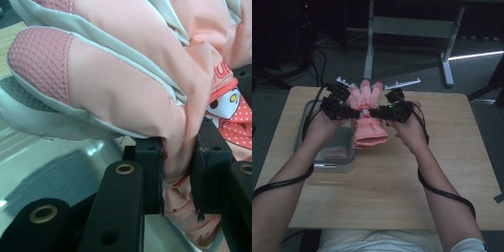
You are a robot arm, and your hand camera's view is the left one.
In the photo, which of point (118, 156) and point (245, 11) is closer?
point (245, 11)

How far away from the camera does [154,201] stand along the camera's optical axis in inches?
3.11

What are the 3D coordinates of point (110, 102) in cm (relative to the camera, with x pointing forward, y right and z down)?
(7.1, -0.4, -0.7)

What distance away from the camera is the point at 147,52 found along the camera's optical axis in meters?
0.07

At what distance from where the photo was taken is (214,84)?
8.2 cm

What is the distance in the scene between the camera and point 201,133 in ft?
0.27

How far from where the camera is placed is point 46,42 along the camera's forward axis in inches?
2.72

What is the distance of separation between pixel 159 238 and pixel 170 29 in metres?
0.24

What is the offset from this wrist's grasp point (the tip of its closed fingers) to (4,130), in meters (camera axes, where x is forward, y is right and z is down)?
(0.173, -0.164, -0.002)

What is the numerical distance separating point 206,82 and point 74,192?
0.773ft

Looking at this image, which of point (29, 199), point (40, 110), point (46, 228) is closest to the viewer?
point (46, 228)

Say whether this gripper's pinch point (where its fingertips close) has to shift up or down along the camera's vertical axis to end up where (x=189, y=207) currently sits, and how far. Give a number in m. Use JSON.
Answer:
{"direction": "down", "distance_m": 0.027}

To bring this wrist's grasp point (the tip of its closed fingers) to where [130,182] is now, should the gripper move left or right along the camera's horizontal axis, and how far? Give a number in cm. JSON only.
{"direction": "left", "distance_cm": 2.1}

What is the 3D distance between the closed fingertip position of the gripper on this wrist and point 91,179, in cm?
18.9

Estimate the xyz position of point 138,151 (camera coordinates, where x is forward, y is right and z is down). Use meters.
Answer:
(0.076, 0.004, 0.009)

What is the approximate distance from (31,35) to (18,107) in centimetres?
2.3

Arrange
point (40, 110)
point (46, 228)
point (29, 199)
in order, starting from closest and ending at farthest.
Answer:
point (46, 228) < point (40, 110) < point (29, 199)

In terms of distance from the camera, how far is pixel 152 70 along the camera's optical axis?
7.4 cm

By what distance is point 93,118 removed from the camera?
0.07 m

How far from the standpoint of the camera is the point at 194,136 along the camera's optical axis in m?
0.08

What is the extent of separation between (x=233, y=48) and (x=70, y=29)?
6.2 centimetres

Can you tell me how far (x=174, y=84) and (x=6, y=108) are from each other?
0.181ft

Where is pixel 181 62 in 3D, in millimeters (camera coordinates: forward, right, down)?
(74, 18, -21)

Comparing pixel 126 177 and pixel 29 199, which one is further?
pixel 29 199

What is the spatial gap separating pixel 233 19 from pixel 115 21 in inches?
1.80

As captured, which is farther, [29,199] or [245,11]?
[29,199]

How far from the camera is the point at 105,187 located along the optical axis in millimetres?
64
